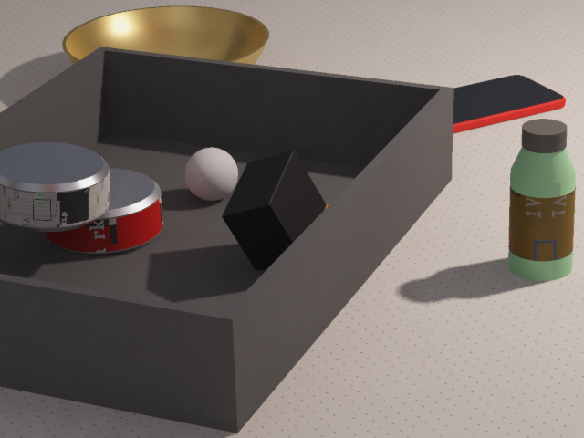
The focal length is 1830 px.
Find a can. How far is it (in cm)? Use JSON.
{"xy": [52, 186], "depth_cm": 122.4}
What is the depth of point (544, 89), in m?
1.553
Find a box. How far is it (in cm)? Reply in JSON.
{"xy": [272, 207], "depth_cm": 121.6}
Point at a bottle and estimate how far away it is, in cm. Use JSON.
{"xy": [542, 203], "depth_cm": 121.7}
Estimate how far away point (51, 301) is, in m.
1.087
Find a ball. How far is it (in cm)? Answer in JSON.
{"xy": [211, 173], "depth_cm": 134.9}
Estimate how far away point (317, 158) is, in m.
1.436
